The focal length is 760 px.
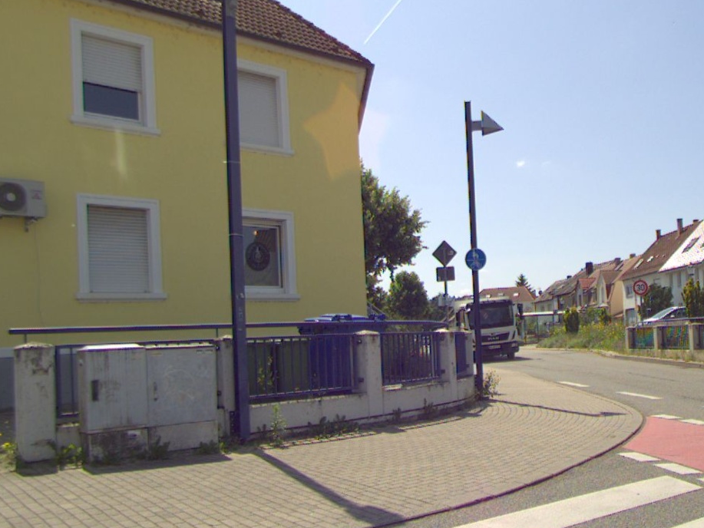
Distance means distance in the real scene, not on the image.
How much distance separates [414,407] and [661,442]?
4.14 meters

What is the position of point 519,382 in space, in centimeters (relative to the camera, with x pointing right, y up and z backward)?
(362, -247, -1594)

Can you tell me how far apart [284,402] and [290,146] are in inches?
329

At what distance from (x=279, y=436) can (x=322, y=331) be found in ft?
5.50

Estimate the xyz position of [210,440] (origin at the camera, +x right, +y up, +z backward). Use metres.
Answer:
(-1.57, -1.93, -8.71)

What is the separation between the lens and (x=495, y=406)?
11.9 meters

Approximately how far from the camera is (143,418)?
834 centimetres

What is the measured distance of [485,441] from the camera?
27.5 feet

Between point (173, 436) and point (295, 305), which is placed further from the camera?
point (295, 305)

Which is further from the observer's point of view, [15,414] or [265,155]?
[265,155]

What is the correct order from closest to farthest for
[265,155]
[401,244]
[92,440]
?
[92,440] < [265,155] < [401,244]

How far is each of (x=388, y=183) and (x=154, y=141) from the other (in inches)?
1348

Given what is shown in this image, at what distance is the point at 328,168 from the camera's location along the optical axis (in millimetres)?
17531

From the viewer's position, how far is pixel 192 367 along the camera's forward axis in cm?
871

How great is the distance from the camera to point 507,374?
59.7ft

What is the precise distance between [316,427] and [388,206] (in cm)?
3904

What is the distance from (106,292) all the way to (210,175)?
10.2 feet

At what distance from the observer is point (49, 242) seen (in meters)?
13.8

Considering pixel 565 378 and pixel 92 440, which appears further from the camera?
pixel 565 378

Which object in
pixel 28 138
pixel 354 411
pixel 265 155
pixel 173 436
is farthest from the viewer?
pixel 265 155

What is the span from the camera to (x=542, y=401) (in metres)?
12.3

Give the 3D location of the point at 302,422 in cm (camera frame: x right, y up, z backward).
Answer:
(-62, -198, -987)

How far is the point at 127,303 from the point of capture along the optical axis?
14.5 metres
